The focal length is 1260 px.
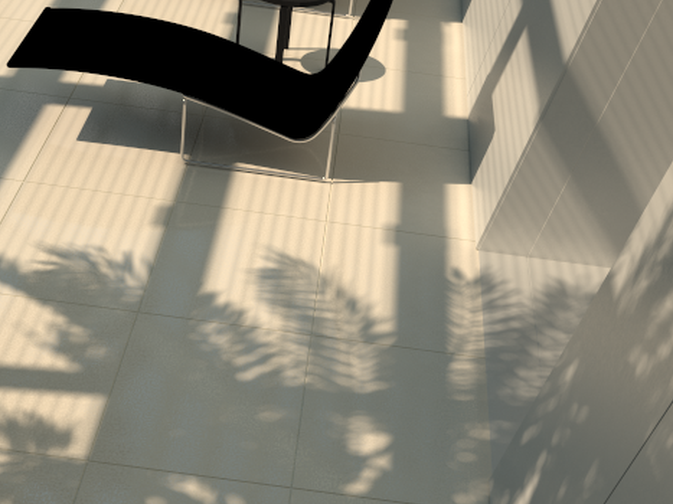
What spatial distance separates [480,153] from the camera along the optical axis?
24.8 feet

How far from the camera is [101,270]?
20.4 feet

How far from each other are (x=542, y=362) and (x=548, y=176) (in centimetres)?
111

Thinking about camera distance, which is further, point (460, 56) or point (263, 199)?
point (460, 56)

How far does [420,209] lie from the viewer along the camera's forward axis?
7.18 meters

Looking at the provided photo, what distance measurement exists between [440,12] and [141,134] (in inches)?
129

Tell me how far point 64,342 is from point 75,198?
53.9 inches

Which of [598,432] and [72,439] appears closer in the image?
[598,432]

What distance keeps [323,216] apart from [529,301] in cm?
124

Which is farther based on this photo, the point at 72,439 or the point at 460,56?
the point at 460,56

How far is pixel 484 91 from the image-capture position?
8090 millimetres

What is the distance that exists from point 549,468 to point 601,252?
254 centimetres

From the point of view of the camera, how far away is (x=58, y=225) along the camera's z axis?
654 centimetres

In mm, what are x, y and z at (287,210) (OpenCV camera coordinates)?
(-267, -211, 6976)

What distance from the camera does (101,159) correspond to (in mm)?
7242

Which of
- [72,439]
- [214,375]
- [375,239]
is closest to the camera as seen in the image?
[72,439]

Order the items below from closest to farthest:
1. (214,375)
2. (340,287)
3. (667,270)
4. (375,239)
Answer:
1. (667,270)
2. (214,375)
3. (340,287)
4. (375,239)

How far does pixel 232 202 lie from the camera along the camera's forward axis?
698 cm

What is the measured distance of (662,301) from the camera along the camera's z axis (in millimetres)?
4042

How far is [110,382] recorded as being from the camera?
5.41 m

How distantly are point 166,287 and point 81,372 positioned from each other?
83 centimetres

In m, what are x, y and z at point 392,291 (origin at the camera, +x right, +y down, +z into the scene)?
(0.28, 0.20, 6.37)

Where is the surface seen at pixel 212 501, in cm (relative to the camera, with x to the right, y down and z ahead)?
(-48, 96, 480)
